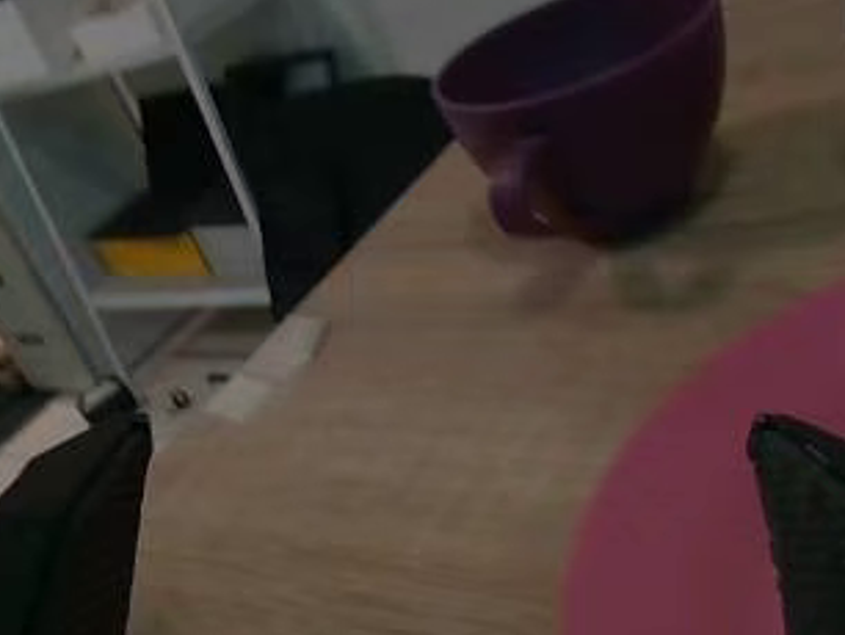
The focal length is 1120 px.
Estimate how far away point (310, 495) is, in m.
0.314
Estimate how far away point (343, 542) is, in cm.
28.8
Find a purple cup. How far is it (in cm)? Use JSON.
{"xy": [581, 100], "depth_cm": 31.0}
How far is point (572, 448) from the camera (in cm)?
27.9
